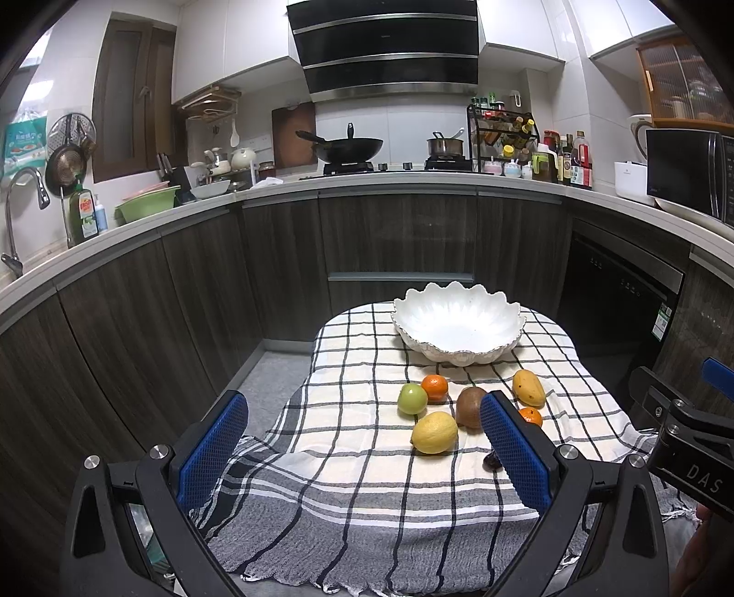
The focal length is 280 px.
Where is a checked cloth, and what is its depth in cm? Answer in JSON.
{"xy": [332, 502], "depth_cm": 28.1}
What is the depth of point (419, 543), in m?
0.234
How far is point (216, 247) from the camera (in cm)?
97.3
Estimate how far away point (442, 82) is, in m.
1.006
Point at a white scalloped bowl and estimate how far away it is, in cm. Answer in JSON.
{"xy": [459, 326], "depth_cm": 62.8}
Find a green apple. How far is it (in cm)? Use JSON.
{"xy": [414, 398], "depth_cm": 39.8}
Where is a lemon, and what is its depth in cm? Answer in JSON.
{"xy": [436, 432], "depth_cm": 32.3}
